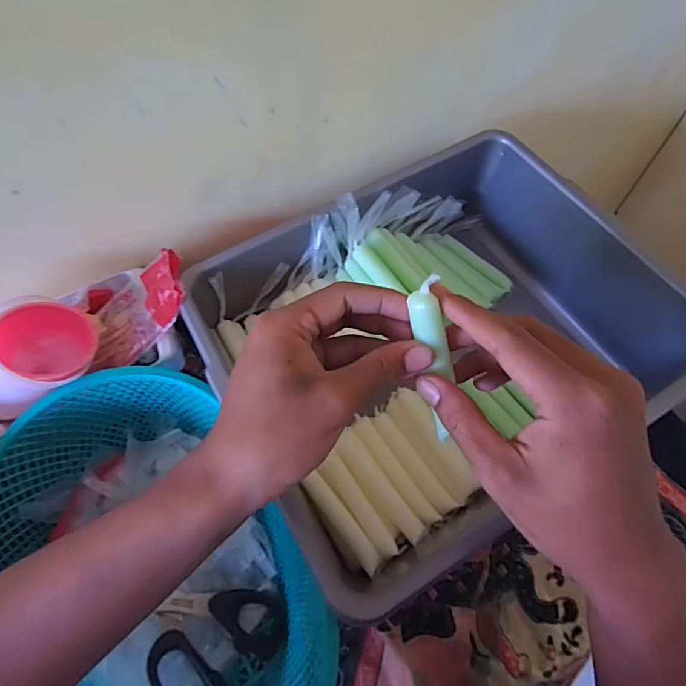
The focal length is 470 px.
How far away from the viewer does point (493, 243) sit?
1.874ft

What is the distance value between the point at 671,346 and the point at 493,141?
255mm

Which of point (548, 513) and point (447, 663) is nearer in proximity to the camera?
point (548, 513)

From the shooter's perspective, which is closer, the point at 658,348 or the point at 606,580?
the point at 606,580

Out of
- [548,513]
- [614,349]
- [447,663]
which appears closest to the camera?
[548,513]

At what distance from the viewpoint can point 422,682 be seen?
380mm

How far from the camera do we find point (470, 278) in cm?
51.9

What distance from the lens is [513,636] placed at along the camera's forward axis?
40.8 centimetres

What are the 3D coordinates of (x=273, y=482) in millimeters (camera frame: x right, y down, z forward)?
(-34, 65, 232)

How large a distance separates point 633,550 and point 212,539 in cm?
19.3

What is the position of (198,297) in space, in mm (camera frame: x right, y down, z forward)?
(-138, -44, 440)

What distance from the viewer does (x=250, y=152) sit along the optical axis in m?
0.408

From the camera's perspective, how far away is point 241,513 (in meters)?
0.232

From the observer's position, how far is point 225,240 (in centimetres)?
49.5

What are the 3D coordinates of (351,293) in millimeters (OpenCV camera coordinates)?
(4, -28, 261)

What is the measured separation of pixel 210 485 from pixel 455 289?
351 mm

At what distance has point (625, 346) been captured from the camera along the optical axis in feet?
1.574

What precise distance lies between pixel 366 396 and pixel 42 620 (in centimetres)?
17.3

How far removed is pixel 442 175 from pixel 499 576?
0.378 metres

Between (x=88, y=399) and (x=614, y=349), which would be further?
(x=614, y=349)

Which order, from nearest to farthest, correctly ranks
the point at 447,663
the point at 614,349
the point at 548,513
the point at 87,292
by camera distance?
the point at 548,513, the point at 447,663, the point at 87,292, the point at 614,349

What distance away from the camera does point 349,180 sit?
0.501 m

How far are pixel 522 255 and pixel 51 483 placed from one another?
20.61 inches
